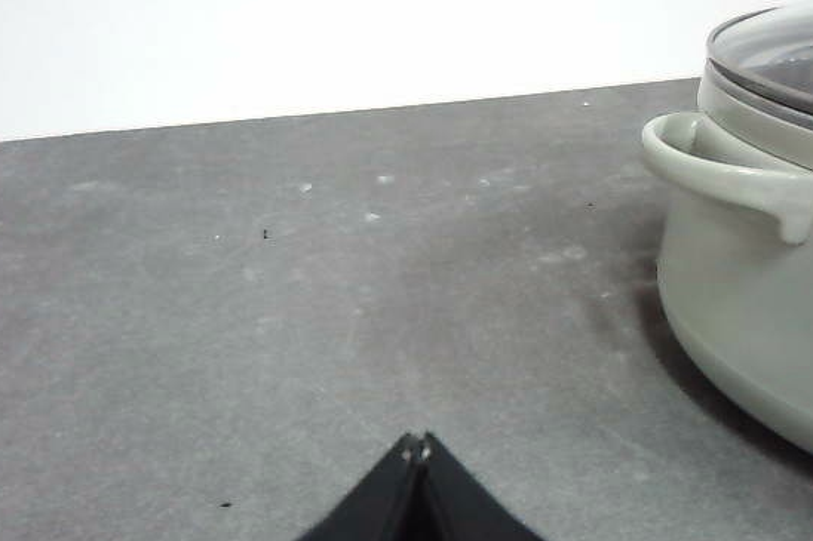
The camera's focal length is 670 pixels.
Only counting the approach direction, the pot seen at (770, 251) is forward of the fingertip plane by 11.8 cm.
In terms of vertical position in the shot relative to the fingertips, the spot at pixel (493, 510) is further down.
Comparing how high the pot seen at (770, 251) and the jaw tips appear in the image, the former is higher.
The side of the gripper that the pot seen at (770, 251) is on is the right.
